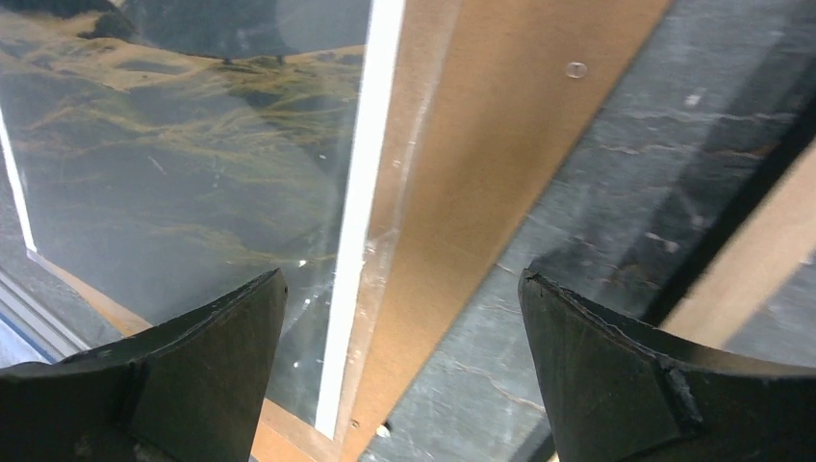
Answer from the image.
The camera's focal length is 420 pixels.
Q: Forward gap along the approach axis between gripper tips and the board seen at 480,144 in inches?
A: 1.2 inches
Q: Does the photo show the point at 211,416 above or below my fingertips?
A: below
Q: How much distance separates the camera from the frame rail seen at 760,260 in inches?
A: 4.7 inches
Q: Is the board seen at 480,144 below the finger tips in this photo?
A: no
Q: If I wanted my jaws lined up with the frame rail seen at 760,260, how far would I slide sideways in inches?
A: right by 4.1 inches
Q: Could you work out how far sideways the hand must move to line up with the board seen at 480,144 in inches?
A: right by 1.1 inches
